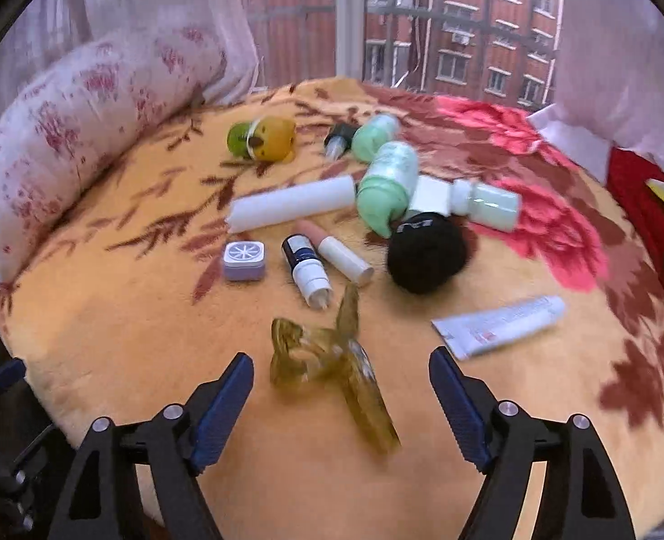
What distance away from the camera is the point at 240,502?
89 mm

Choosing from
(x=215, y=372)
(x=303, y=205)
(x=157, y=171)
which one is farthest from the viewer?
(x=157, y=171)

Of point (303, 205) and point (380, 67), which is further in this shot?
point (380, 67)

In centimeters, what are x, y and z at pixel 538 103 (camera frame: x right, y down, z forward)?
(50.2, -42.3, 45.3)

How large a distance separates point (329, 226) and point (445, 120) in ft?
1.116

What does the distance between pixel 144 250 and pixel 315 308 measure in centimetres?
18.2

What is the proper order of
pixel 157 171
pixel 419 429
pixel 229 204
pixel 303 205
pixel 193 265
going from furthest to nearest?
1. pixel 157 171
2. pixel 229 204
3. pixel 303 205
4. pixel 193 265
5. pixel 419 429

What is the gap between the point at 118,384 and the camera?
0.123m

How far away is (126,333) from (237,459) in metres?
0.118

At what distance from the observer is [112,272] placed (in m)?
0.199

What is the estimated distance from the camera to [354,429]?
11.6 centimetres

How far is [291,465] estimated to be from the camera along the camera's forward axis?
102 millimetres

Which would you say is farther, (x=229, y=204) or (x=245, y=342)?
(x=229, y=204)

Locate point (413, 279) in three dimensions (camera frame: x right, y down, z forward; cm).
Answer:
(5.6, 0.7, 18.6)

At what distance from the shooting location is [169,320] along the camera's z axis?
161 millimetres

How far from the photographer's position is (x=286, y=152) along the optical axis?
0.998 feet

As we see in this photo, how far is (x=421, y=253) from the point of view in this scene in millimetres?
179

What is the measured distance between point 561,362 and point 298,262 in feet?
0.669

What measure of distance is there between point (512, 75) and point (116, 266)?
2.694 feet

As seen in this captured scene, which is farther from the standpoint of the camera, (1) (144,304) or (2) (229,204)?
(2) (229,204)

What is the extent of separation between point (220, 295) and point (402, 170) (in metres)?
0.184

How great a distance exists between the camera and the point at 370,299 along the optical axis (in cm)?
19.1

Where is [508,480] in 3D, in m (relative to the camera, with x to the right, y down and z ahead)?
(0.040, 0.048, 0.040)
